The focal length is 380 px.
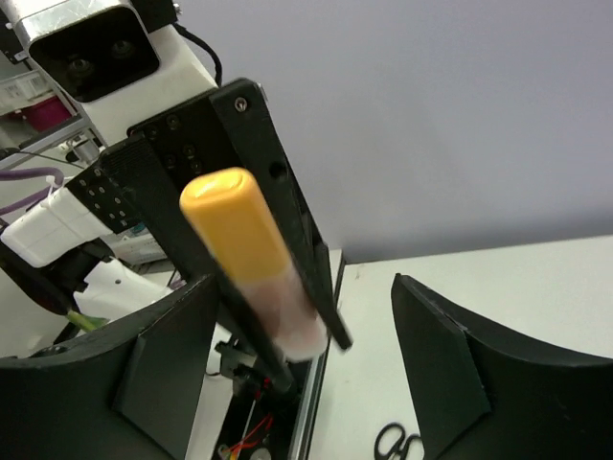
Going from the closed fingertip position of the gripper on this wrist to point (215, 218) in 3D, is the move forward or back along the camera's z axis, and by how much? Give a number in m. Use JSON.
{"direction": "back", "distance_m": 0.037}

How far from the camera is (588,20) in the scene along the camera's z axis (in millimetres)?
410

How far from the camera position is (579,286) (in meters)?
0.50

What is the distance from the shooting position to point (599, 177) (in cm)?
52.2

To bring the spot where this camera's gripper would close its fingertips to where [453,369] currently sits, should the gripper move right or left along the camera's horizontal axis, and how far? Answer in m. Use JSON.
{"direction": "right", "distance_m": 0.034}

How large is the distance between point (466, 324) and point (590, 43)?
498 millimetres

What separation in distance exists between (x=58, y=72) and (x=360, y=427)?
1.549ft

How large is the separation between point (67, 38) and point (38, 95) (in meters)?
2.80

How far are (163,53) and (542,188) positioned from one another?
566 mm

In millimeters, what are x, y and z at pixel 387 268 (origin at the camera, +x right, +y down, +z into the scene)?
(146, 70, 655)

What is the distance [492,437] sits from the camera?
6.8 cm

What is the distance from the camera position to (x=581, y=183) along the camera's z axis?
533 mm

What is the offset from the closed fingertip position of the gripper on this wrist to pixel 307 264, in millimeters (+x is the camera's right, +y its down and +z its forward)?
(2, -7, 1)

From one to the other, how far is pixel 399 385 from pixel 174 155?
435mm

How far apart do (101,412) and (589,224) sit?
69.2 cm

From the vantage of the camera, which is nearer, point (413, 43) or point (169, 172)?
point (169, 172)

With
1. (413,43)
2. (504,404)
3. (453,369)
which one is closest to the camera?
(504,404)

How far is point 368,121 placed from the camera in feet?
1.77

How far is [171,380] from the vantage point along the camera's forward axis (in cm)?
10.0

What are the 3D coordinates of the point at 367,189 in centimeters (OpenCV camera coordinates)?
(10.5, -6.4, 61.8)

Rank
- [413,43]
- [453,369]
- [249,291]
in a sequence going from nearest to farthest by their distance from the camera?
[453,369]
[249,291]
[413,43]

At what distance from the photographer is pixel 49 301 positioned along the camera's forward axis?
43.6 cm

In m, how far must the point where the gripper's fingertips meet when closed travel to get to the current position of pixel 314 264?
0.009

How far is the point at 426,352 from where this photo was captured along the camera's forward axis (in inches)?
4.13

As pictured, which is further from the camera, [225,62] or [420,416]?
[225,62]

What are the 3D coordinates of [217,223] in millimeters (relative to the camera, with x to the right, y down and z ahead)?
(-25, -1, 113)

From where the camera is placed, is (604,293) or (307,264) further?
(604,293)
